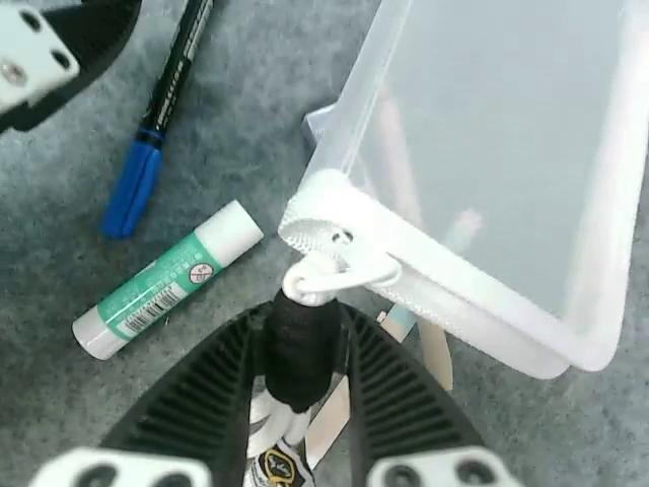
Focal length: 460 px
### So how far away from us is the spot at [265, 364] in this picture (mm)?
123 millimeters

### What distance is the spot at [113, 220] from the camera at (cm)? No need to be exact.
19 centimeters

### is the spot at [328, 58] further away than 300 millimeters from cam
no

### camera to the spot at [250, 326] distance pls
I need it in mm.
120 millimeters

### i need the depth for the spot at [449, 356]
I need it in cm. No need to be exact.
21 centimeters

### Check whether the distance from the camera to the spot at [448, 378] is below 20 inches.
yes

